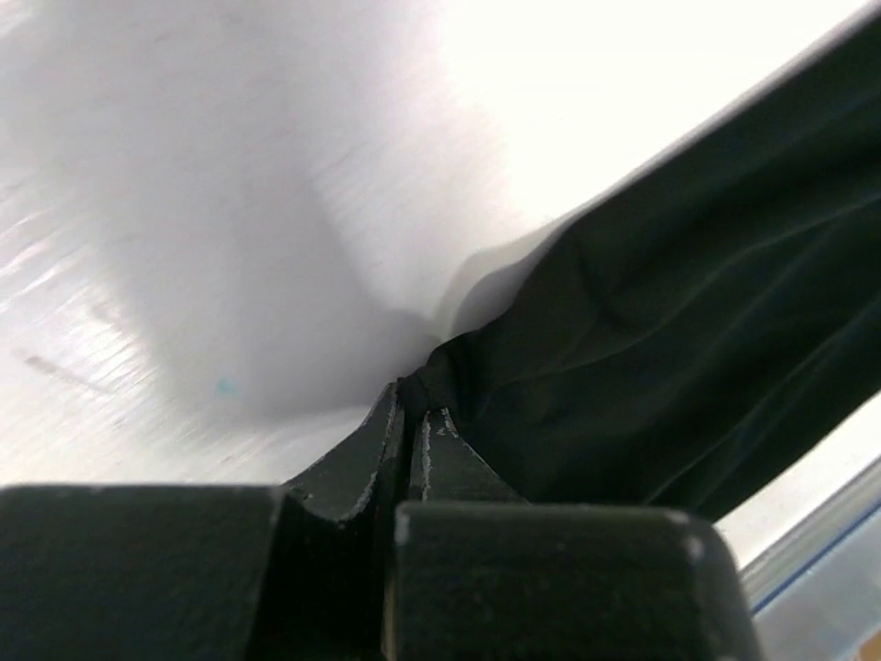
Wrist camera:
How much more must the gripper move forward for its fingers to be level with the black cloth at (693,336)?
A) 2 cm
B) 14 cm
C) 7 cm
D) 4 cm

D)

what sideways move puts the gripper in line with the black cloth at (693,336)?
A) 9 cm to the left
B) 9 cm to the right

B)

